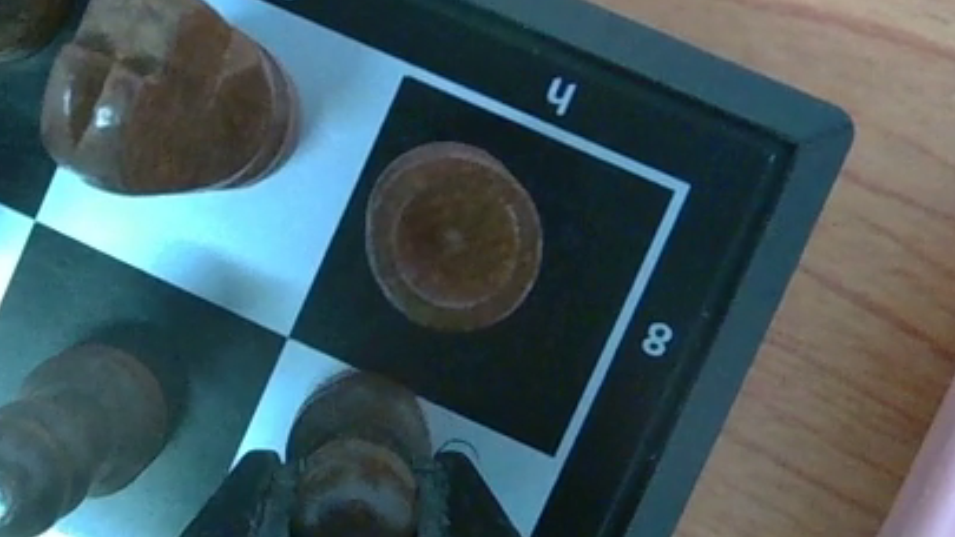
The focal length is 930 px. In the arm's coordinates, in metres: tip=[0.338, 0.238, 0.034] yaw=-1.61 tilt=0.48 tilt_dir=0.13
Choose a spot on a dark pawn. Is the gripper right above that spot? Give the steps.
Dark pawn: at (81, 432)
Spot straight below the gripper: (362, 504)
Gap right in the image ≈ -0.025 m
Gap up in the image ≈ 0.010 m
Image right, in the arm's axes = (cos(yaw), sin(yaw)) = (cos(-1.61), sin(-1.61)) = (-0.039, -0.999)
Image up, in the arm's axes = (-sin(yaw), cos(yaw)) = (0.999, -0.039)
Move = gap right × image right + gap up × image up = -0.025 × (-0.039, -0.999) + 0.010 × (0.999, -0.039) = (0.011, 0.025) m
Goal = tip + move = (0.338, 0.238) + (0.011, 0.025) = (0.349, 0.263) m
Length of the move = √(0.011² + 0.025²) = 0.027 m
Lined up (within 0.02 m)? 0.027 ≥ 0.02, so no
